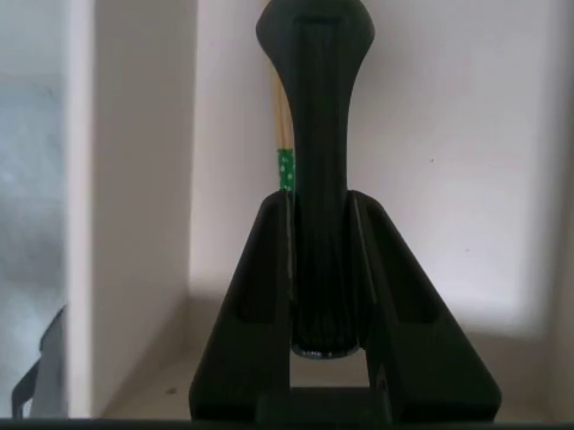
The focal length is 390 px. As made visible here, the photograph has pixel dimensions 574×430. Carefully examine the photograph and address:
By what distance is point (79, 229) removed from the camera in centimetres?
24.2

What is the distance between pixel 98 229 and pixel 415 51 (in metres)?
0.28

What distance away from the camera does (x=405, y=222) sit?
1.101 feet

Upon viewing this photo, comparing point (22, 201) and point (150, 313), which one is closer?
point (150, 313)

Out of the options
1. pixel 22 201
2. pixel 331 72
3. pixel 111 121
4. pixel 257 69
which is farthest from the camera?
pixel 22 201

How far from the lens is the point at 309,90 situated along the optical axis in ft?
0.42

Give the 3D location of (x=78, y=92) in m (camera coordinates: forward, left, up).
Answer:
(0.235, 0.125, 0.074)

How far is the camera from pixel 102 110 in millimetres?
249

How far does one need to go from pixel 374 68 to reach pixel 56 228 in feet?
2.87

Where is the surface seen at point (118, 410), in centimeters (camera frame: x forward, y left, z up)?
(28.4, 12.2, -14.2)

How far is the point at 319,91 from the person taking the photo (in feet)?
0.42

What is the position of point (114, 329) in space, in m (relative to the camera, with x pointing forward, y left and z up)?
(0.275, 0.121, -0.080)

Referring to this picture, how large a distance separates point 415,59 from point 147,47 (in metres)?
0.22

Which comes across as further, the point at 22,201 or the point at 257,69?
the point at 22,201

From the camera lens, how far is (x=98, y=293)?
257 millimetres

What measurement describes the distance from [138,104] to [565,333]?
0.36 metres

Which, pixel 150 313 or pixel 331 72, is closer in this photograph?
pixel 331 72

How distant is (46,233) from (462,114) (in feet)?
3.15

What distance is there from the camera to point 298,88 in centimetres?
13.1

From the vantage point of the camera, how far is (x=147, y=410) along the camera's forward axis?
0.29 m

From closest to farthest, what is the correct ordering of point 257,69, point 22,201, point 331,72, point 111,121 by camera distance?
point 331,72
point 111,121
point 257,69
point 22,201

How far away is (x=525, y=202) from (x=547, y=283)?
6.9cm

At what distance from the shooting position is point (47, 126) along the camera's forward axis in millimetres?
900
